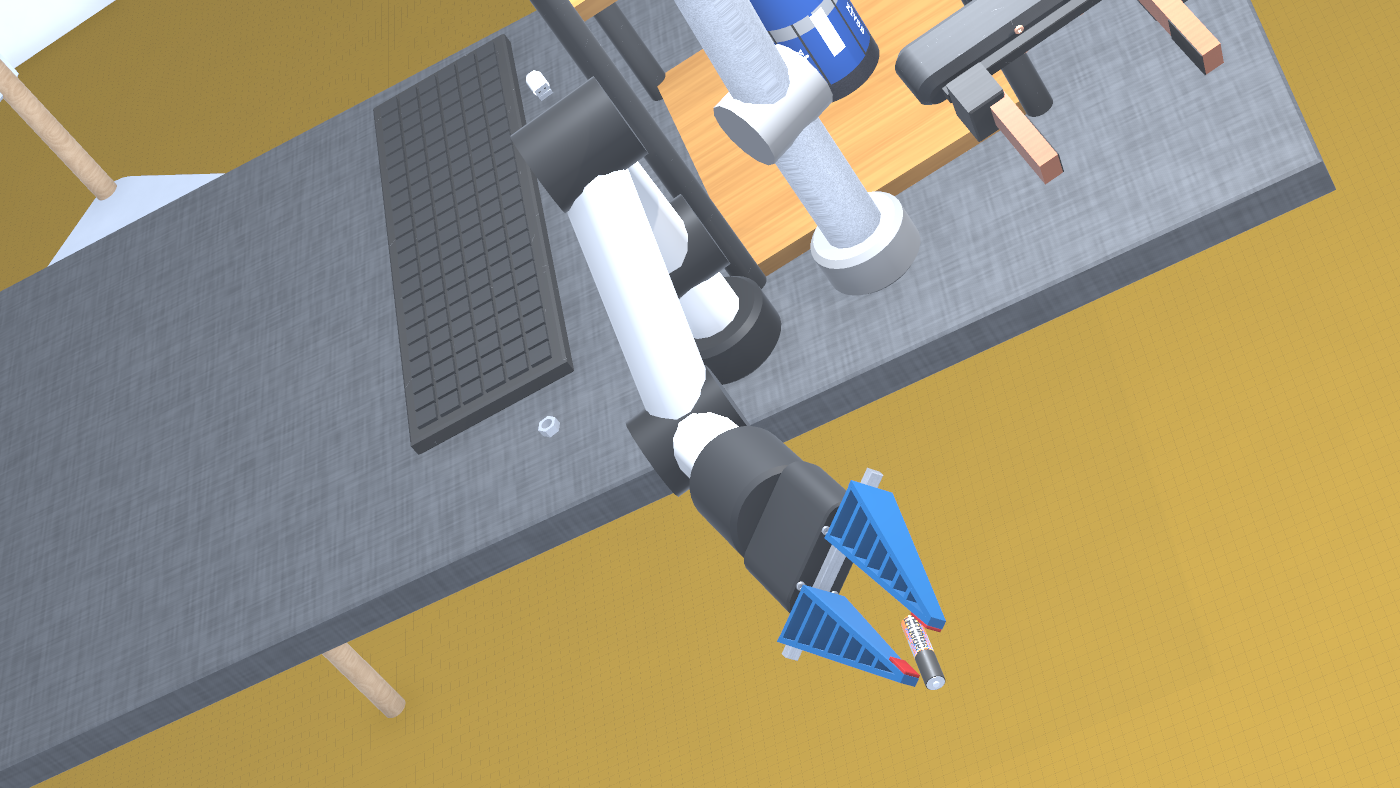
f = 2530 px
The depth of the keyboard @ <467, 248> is 6.3 feet.
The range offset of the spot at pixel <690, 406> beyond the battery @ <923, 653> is 0.8 feet.
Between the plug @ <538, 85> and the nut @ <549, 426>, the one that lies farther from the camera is the plug.
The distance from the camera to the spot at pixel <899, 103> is 5.8 feet.
